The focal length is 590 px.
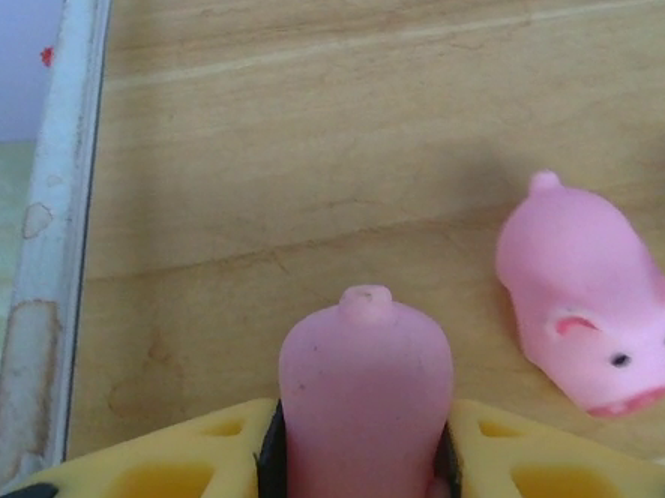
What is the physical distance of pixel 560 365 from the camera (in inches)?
4.59

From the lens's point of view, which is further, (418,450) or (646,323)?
(646,323)

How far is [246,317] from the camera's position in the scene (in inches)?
5.62

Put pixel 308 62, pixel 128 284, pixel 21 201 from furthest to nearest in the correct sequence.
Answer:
pixel 21 201 → pixel 308 62 → pixel 128 284

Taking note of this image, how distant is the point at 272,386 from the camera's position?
13.4 cm

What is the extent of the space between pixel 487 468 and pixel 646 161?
0.399 feet

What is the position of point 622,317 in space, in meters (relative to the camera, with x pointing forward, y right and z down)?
(0.107, 0.053, 0.013)

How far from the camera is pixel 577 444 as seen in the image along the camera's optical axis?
73 millimetres

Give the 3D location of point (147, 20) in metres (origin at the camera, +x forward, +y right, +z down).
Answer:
(0.199, -0.063, -0.079)

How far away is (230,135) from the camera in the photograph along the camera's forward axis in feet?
0.560

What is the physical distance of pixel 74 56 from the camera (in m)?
0.155

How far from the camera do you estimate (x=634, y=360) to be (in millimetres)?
108

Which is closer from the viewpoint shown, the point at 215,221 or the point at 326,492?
the point at 326,492

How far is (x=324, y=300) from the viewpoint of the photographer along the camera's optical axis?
14.3cm

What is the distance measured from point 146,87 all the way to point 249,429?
13.5 cm

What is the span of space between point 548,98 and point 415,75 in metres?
0.040

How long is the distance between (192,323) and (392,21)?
117 mm

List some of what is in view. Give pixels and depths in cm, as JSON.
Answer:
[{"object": "small pink plastic pig", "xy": [365, 380], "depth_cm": 7.7}, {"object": "board", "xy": [324, 132], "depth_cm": 16.9}]
